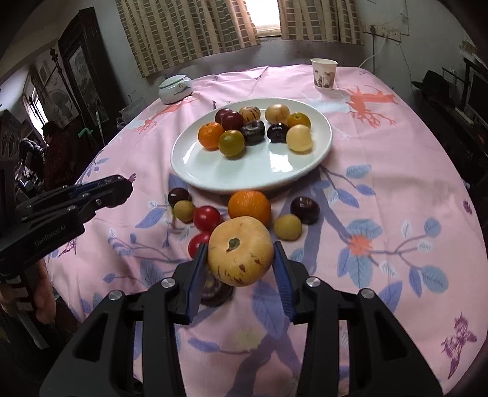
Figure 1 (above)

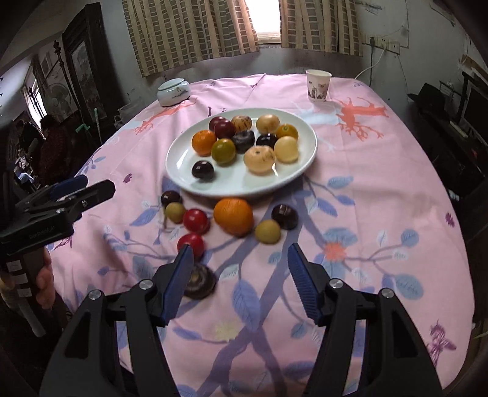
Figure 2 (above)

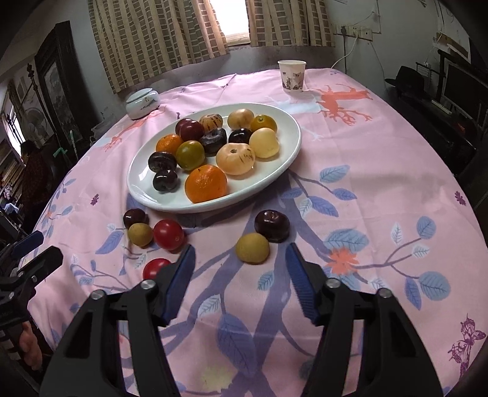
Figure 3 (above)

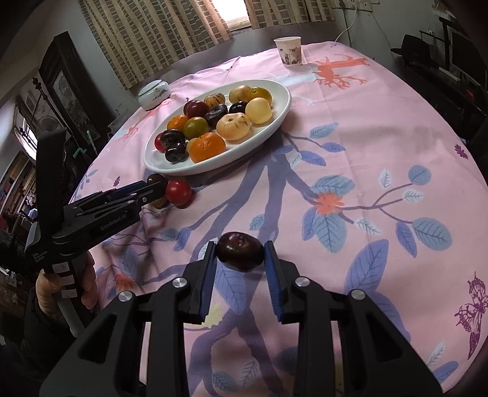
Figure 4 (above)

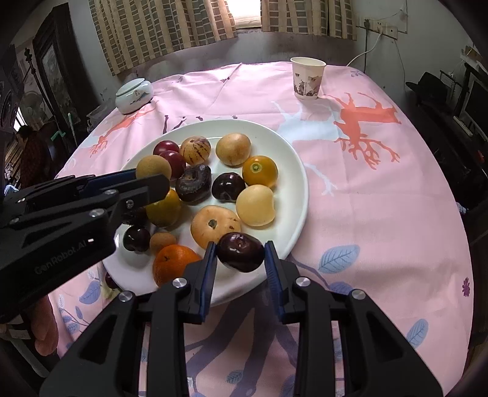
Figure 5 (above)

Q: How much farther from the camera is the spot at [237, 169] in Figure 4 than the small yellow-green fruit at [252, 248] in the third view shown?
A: 7.5 cm
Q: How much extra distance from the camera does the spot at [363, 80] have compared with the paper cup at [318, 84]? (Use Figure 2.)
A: 40.8 cm
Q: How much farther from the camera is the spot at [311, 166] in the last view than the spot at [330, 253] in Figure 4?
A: 9.6 cm
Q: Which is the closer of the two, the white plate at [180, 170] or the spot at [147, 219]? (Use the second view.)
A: The spot at [147, 219]
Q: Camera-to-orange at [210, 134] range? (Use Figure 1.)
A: 28.6 cm
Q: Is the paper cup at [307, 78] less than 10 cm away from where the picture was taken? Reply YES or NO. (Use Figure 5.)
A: NO
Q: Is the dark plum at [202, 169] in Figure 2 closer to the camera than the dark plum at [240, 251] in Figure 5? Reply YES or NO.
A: NO
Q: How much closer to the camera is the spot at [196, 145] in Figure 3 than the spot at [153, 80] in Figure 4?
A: 89.0 cm
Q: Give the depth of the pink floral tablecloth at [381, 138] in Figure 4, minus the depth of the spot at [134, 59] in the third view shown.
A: -69.1 cm
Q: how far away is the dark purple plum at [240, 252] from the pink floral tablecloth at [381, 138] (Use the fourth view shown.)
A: 20.4 cm
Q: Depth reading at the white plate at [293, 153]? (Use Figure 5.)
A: 19.9 cm
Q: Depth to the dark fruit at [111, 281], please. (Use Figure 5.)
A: 15.6 cm
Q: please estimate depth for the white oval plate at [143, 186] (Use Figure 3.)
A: 23.7 cm
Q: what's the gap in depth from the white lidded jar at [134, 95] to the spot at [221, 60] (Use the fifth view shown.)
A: 44.1 cm
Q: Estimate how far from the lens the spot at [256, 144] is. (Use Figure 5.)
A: 23.8 cm
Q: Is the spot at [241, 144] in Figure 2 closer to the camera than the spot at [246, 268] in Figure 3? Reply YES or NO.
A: NO
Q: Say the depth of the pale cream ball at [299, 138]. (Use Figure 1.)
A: 24.0 cm
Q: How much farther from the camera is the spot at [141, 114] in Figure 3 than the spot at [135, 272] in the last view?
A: 38.0 cm
